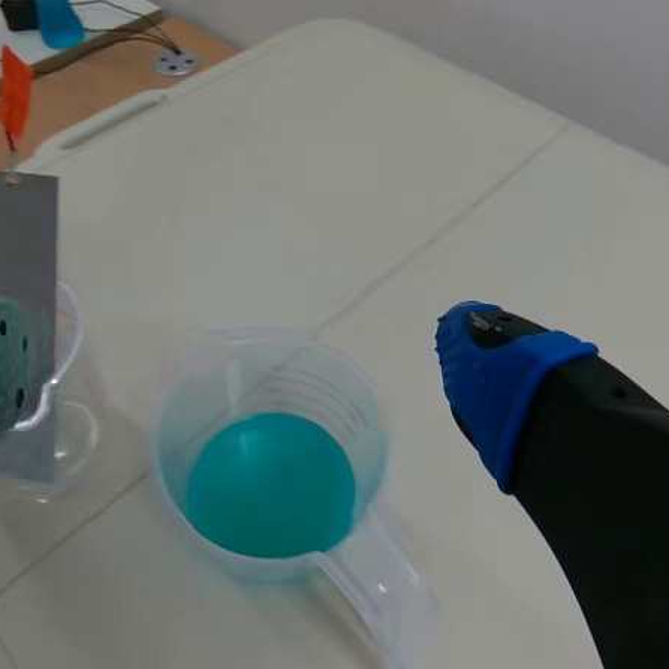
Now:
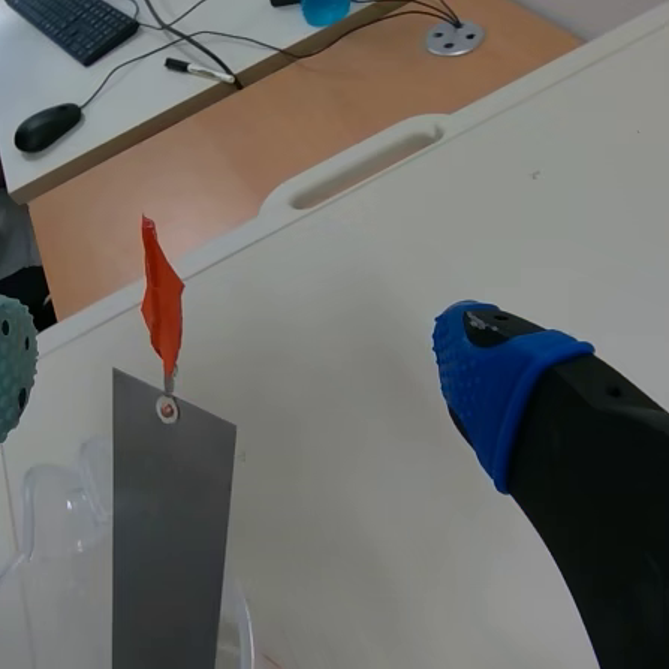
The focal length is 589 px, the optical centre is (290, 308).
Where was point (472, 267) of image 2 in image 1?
[194, 174]
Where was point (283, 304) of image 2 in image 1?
[62, 209]
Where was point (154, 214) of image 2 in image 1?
out of view
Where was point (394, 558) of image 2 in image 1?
[162, 335]
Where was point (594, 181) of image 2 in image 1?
[266, 122]
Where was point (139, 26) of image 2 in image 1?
out of view
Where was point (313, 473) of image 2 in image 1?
[100, 302]
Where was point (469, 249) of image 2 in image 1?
[191, 164]
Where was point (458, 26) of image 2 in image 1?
[178, 53]
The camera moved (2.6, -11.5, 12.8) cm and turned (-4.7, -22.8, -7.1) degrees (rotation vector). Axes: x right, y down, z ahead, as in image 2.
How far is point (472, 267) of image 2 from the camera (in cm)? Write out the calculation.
Same point in image 1: (194, 174)
Lens distortion: small
Without the rotation = (194, 174) rotated by (4.7, 22.8, 7.1) degrees = (454, 122)
Disparity in y = 122 − 267 = -145 px
Pixels from centre = 122 − 308 = -186 px
Depth = (focal length × move down − pixels from centre × move ahead) ÷ disparity = (589 × (-11.5) − (-186) × 12.8) ÷ (-145) = (-6773.5 − (-2380.8)) ÷ (-145) = -4392.7 ÷ (-145) = 30.3 cm
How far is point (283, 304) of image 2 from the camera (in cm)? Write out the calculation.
Same point in image 1: (62, 209)
Lens distortion: small
Without the rotation = (62, 209) rotated by (4.7, 22.8, 7.1) degrees = (321, 154)
Disparity in y = 154 − 304 = -150 px
Pixels from centre = 154 − 308 = -154 px
Depth = (focal length × move down − pixels from centre × move ahead) ÷ disparity = (589 × (-11.5) − (-154) × 12.8) ÷ (-150) = (-6773.5 − (-1971.2)) ÷ (-150) = -4802.3 ÷ (-150) = 32.0 cm
